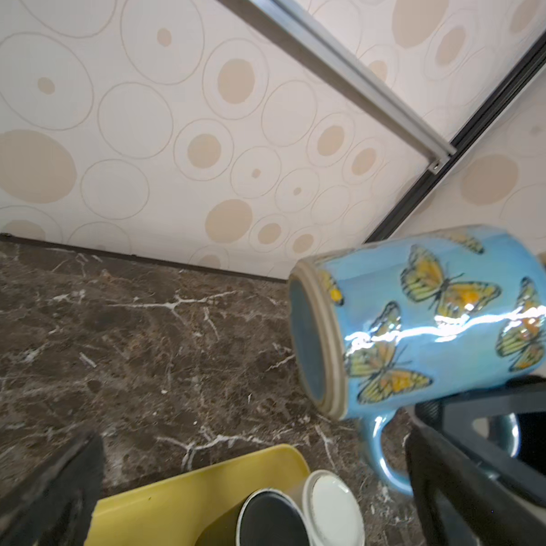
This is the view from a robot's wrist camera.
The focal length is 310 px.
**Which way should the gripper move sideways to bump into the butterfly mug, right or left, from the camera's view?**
Right

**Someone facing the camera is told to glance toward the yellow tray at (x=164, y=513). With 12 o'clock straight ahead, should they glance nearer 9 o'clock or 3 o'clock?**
3 o'clock

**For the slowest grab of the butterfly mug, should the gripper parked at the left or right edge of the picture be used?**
Left

